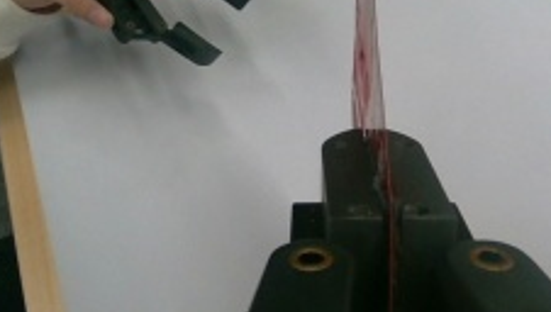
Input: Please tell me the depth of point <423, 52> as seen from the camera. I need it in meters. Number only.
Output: 0.448
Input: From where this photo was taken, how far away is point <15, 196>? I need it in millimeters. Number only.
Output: 438
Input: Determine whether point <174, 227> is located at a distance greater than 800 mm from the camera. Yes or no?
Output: no
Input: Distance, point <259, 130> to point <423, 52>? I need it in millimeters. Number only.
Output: 157
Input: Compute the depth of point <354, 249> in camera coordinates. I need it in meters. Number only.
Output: 0.081
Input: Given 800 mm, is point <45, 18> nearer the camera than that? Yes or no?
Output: yes
